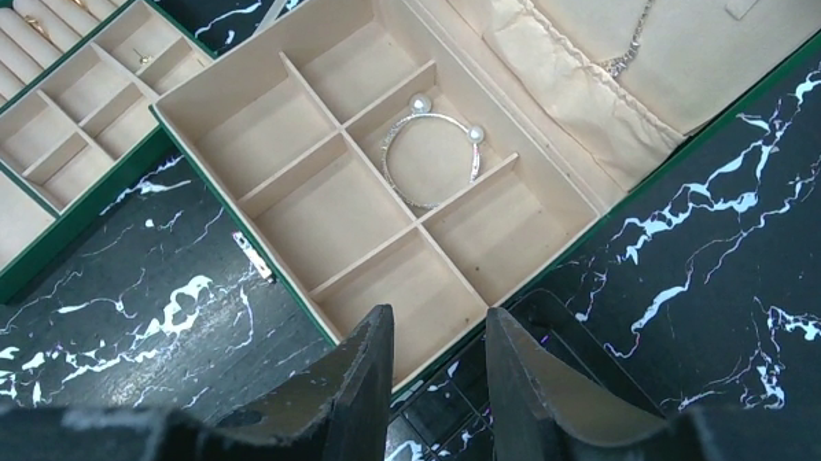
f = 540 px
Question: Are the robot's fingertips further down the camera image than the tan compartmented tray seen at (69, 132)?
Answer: Yes.

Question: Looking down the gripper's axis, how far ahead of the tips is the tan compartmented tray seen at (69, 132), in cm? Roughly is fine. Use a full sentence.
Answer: In the gripper's forward direction, the gap from the tips to the tan compartmented tray seen at (69, 132) measures 21 cm.

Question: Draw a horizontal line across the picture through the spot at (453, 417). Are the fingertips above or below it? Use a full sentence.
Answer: The fingertips appear above the spot at (453, 417) in the picture.

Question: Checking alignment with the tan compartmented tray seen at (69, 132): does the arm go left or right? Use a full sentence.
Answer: Relative to the gripper, the tan compartmented tray seen at (69, 132) is on the left.

